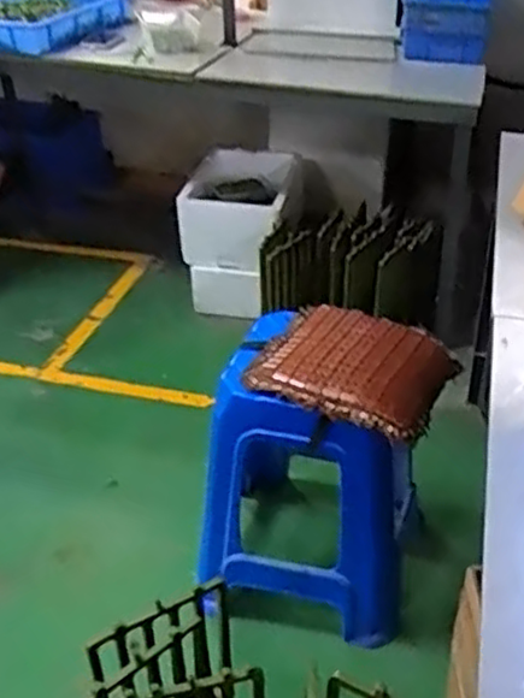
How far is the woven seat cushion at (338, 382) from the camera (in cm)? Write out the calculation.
Edge pixels: (260, 349), (432, 410)
Physical span ≈ 31.5 cm
Span in the image = √((432 - 260)² + (410 - 349)²) = 182 px
Focal length ≈ 780 px
Depth = focal length × physical span / span in the image = 780 × 31.5 / 182 = 135.0 cm
